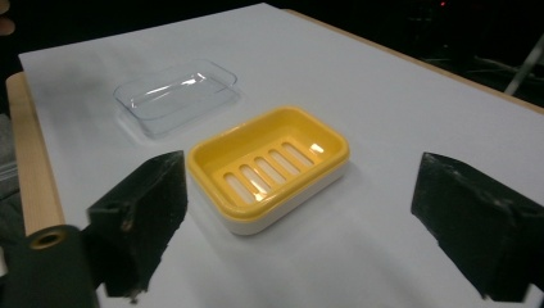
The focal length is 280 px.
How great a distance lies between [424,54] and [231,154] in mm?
1911

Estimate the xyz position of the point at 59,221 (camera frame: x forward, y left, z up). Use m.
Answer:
(0.233, 0.178, -0.057)

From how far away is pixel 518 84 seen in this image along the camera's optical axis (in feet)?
4.406

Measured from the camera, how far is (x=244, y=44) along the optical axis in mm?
495

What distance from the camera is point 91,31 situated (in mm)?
594

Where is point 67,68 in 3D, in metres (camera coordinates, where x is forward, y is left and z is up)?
(0.424, 0.313, 0.130)

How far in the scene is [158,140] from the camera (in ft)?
1.006

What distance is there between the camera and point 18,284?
0.048m

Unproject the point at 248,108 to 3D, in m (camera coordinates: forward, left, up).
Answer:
(0.351, 0.029, 0.057)

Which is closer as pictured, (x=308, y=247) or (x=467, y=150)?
(x=308, y=247)

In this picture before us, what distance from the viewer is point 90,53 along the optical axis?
1.523 ft

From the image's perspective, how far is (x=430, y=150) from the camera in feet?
0.968

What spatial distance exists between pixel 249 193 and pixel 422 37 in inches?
75.93

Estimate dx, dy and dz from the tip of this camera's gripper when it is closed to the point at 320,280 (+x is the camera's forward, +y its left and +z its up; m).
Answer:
(0.086, -0.026, -0.084)

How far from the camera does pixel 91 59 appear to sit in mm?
448

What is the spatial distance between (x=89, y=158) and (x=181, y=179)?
0.257 metres

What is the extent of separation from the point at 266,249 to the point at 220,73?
281mm

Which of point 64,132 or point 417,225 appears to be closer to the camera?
point 417,225

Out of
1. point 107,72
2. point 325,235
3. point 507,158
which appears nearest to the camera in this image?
point 325,235

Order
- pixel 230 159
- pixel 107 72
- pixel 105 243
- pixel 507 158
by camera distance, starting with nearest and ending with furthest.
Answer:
pixel 105 243 < pixel 230 159 < pixel 507 158 < pixel 107 72

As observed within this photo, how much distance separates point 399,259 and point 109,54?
0.508 metres

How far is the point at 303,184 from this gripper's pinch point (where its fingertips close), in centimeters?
11.0

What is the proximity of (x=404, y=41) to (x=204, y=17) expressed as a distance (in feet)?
5.220

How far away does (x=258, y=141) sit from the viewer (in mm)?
280

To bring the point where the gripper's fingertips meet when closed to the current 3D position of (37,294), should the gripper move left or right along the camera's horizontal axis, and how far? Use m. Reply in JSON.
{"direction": "left", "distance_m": 0.047}

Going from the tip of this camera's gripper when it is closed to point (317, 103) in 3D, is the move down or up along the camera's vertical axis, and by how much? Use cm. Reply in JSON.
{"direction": "up", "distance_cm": 7.1}
